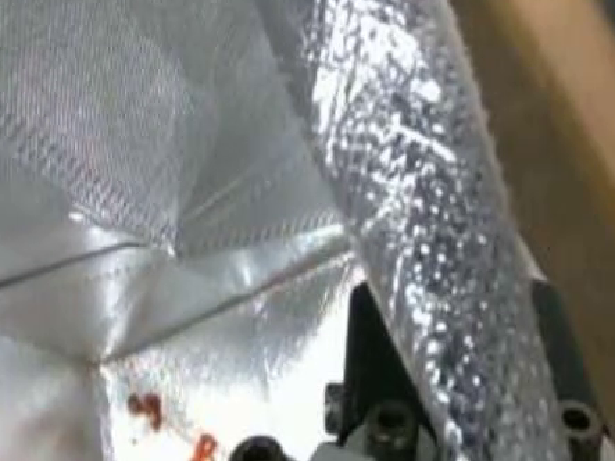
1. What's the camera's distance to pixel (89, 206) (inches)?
9.1 in
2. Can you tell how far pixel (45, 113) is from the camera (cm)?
19.6 cm
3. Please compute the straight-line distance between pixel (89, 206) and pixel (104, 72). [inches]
2.0 in
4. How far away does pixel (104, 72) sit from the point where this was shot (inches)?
7.5 in
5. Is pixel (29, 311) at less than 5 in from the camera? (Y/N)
N
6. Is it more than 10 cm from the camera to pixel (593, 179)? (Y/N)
Y
